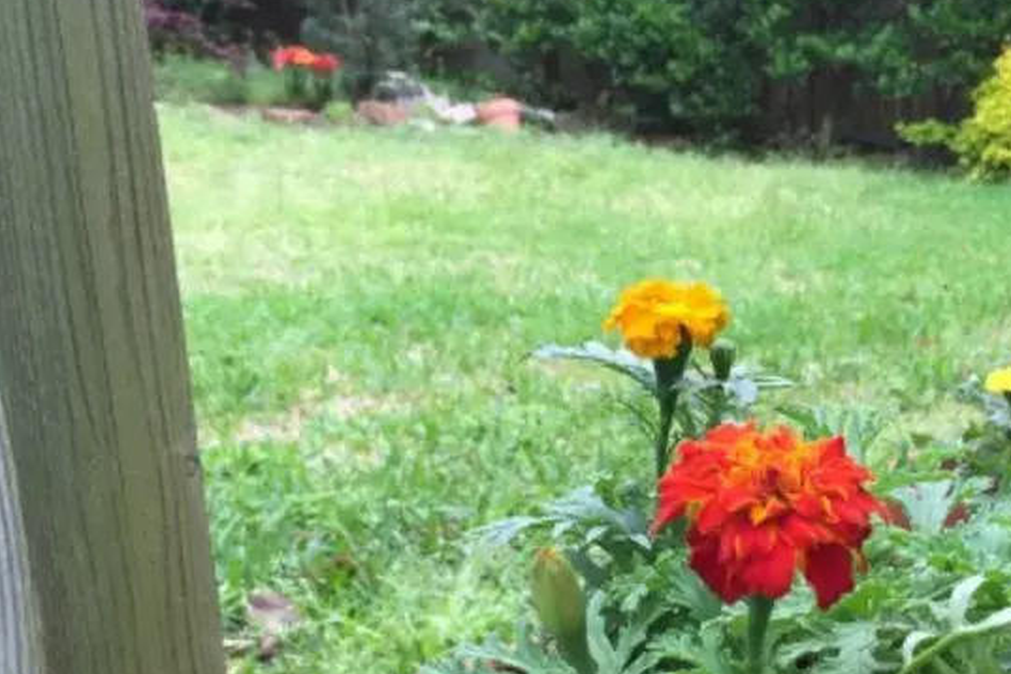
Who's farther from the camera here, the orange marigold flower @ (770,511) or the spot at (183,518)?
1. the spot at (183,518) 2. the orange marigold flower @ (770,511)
1.
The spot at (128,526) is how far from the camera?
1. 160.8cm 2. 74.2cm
2.
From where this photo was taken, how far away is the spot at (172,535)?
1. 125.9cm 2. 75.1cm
2.
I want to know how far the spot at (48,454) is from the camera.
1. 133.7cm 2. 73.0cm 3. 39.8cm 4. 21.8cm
2.
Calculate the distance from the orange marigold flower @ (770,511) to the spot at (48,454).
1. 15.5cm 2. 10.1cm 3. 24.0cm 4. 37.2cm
3.
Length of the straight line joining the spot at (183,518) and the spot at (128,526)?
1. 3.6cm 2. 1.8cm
2.
